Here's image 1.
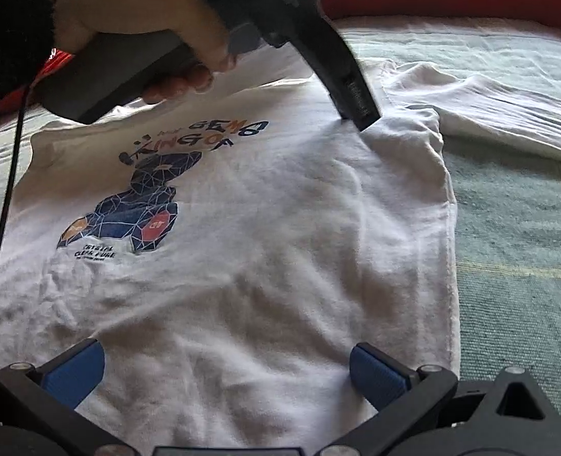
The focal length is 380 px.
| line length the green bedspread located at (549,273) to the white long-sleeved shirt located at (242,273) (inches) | 6.8 |
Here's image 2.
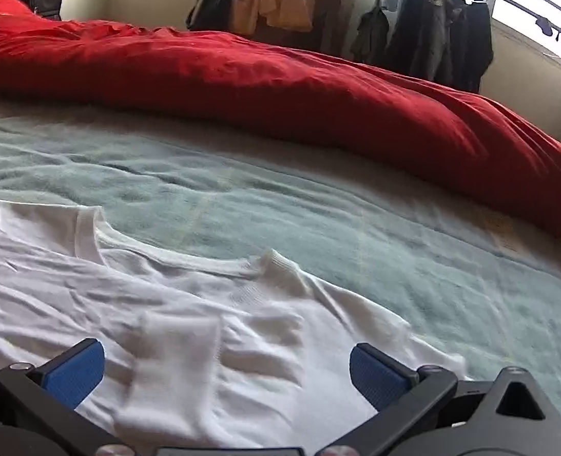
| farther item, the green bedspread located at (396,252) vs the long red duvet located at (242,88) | long red duvet |
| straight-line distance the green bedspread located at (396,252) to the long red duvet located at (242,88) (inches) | 13.4 |
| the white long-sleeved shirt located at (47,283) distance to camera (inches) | 8.9 |
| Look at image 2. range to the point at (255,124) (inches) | 22.5 |
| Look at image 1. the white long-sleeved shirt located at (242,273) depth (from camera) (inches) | 7.9 |
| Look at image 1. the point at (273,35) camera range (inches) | 7.4 |
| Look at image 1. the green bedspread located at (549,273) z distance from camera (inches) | 6.6 |
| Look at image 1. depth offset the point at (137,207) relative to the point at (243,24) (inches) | 4.2 |
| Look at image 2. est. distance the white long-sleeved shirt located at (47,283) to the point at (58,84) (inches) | 19.6 |
